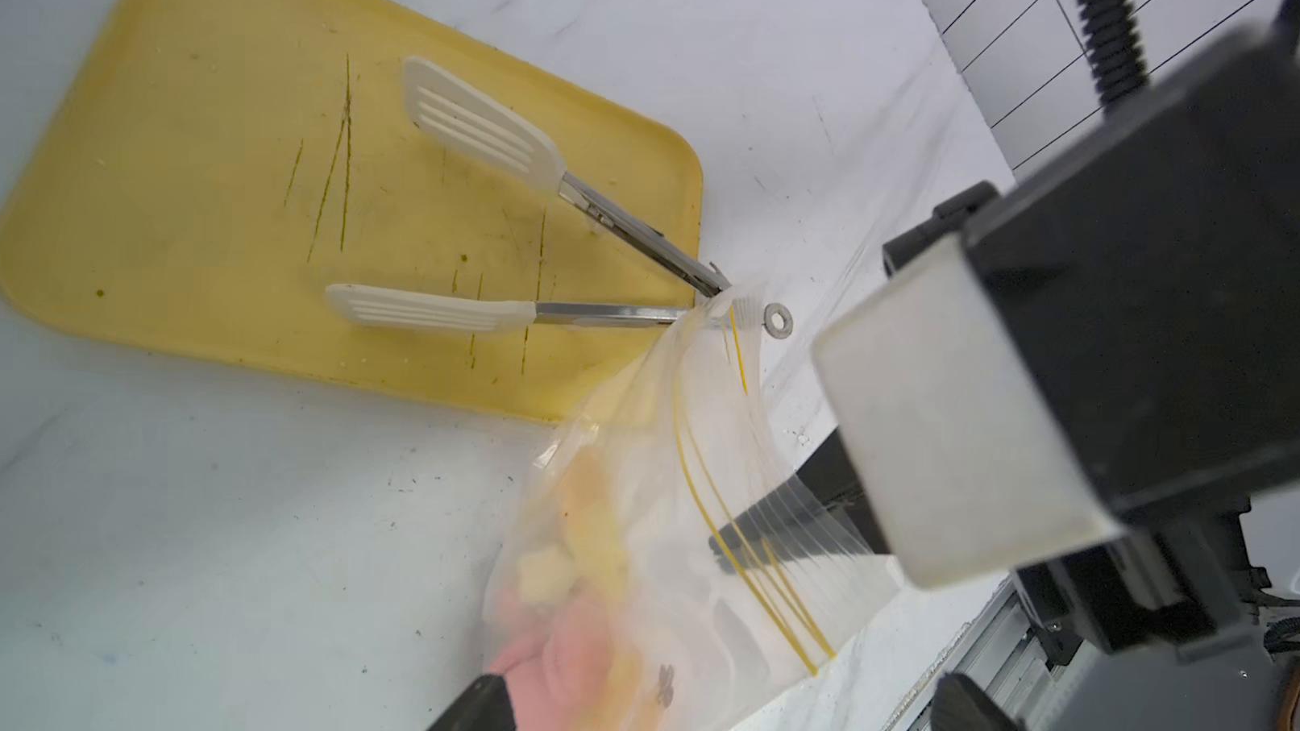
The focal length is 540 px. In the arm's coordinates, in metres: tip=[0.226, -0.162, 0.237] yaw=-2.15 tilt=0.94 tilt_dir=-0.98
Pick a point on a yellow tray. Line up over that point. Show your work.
Yellow tray: at (234, 176)
Spot straight below the gripper: (506, 644)
Gap right in the picture ≈ -0.154 m
Gap up in the picture ≈ 0.201 m
Picture right, in the arm's axes = (cos(yaw), sin(yaw)) = (cos(-2.15), sin(-2.15)) = (-0.547, -0.837)
Picture up, in the arm's axes = (-sin(yaw), cos(yaw)) = (0.837, -0.547)
Move = gap right · picture right + gap up · picture up = -0.154 · (-0.547, -0.837) + 0.201 · (0.837, -0.547) = (0.252, 0.019) m
Target = tip + move = (0.226, -0.162) + (0.252, 0.019) = (0.478, -0.143) m
Length of the move = √(0.252² + 0.019²) = 0.253 m
Lined up to begin with (within 0.02 m)? 0.253 ≥ 0.02, so no
